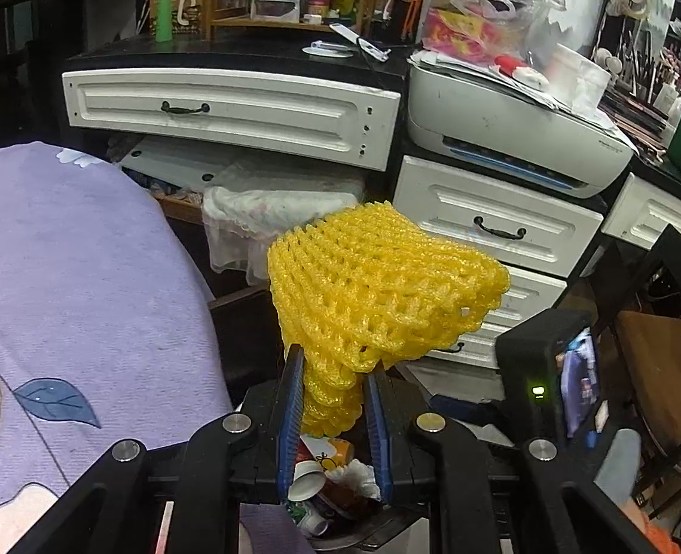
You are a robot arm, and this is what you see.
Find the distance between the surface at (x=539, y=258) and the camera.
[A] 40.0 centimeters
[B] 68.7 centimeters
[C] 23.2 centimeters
B
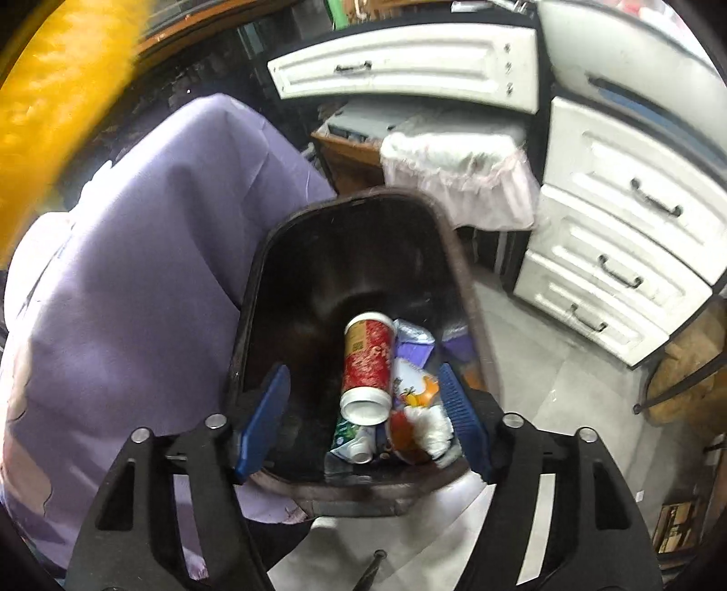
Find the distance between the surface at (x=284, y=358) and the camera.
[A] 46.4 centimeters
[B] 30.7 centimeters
B
